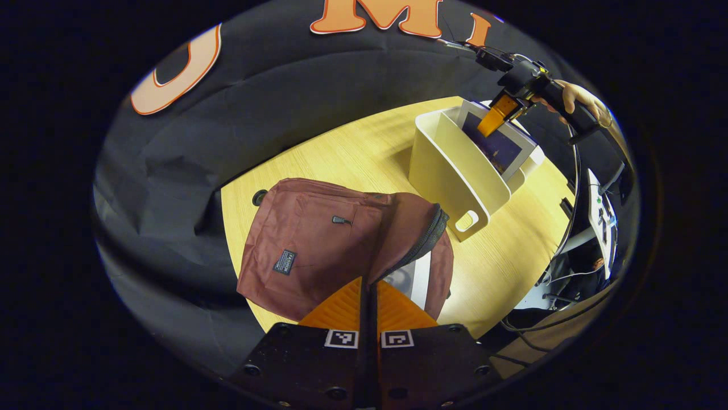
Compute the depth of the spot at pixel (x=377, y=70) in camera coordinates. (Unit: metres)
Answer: 0.350 m.
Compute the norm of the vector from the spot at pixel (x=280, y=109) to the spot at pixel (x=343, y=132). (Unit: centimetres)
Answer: 23.7 cm.
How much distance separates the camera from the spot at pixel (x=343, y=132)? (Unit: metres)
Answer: 0.536 m.
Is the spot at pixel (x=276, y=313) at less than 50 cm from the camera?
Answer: Yes.
